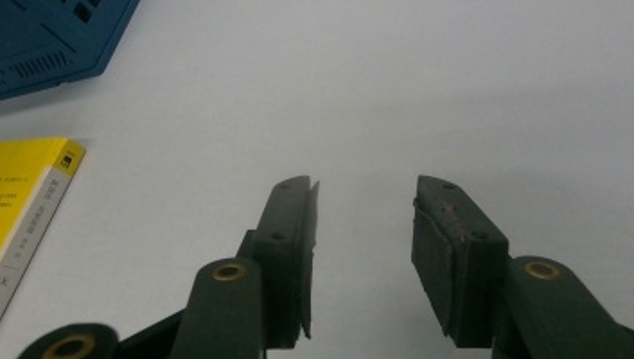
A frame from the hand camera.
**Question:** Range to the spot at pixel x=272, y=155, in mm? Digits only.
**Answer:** 190

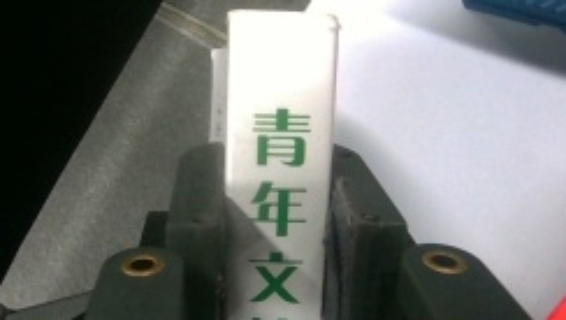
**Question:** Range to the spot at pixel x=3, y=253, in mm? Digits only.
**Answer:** 1170

